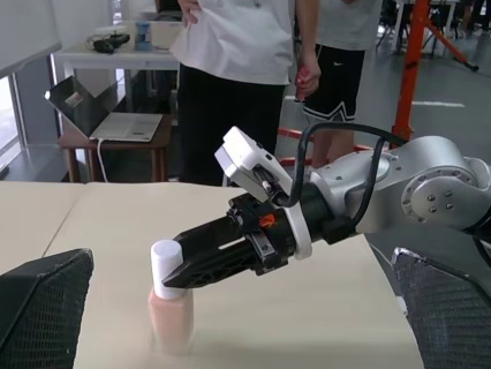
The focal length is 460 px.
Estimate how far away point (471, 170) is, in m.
0.350
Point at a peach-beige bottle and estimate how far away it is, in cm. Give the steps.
Pixel: (171, 305)
Edge pixels: (149, 296), (193, 296)
Size in the image = 193 - 149 = 44 px
True size ≈ 3.6 cm
Distance = focal length * true size / size in the image = 460 * 3.6 / 44 = 37.6 cm
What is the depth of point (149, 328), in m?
0.426
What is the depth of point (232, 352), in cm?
39.9
